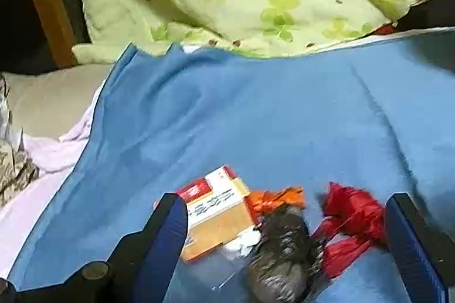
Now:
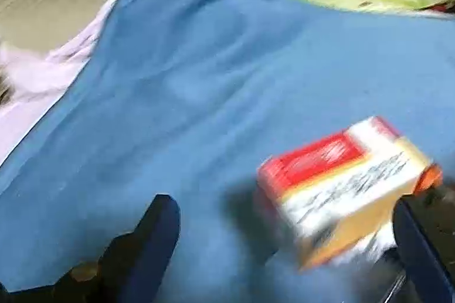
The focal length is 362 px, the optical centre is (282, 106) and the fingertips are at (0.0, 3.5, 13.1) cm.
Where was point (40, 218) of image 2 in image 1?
[62, 253]
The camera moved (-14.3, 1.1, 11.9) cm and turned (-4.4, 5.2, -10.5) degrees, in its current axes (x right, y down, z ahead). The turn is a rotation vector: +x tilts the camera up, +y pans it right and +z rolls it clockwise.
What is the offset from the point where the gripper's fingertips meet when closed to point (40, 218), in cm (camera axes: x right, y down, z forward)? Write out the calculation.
In image 1: (62, 253)
Lens distortion: too large to triangulate
Depth ≈ 22.7 cm
Right of the camera ≈ -19.1 cm
Down from the camera ≈ 8.9 cm
Offset = (right, down, depth) − fingertips = (-19.1, 8.9, 22.7) − (0.0, 3.5, 13.1) = (-19.1, 5.4, 9.6) cm
If I closed now, would that point be between the fingertips? no
